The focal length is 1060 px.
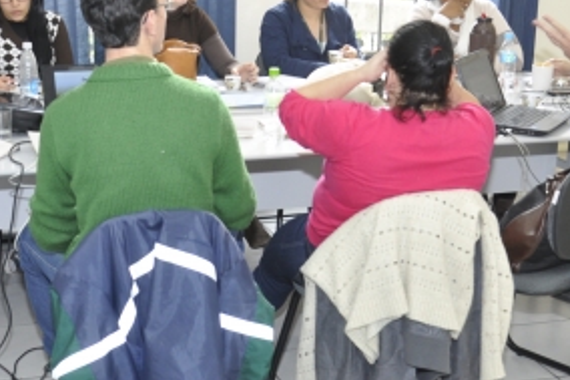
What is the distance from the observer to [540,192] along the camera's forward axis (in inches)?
122

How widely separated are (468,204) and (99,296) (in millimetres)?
857

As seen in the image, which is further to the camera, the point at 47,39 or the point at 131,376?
the point at 47,39

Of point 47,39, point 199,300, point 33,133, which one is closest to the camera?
point 199,300

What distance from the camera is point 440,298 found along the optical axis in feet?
7.94

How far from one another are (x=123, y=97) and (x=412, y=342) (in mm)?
884

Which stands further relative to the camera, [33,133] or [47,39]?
[47,39]

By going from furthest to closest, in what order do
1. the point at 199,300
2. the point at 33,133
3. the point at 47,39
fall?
the point at 47,39 → the point at 33,133 → the point at 199,300

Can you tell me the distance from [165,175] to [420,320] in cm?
66

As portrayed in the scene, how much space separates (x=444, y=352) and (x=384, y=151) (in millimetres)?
493

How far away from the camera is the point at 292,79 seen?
4.29 meters

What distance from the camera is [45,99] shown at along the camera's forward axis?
3.32 meters

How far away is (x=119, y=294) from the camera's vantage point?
2226mm

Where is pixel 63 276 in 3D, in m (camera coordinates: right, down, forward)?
(-0.46, 0.18, 2.19)

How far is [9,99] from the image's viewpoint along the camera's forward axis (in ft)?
11.4

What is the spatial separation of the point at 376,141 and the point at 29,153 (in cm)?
118

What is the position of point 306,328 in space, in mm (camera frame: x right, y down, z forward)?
(51, 337, 2581)

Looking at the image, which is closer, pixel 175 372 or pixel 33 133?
pixel 175 372

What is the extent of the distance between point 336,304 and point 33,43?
2230mm

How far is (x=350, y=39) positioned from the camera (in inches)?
186

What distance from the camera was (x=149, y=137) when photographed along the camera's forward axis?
2280 mm

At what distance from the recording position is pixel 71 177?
2372mm

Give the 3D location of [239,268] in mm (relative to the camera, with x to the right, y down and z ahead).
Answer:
(-98, 171, 2312)
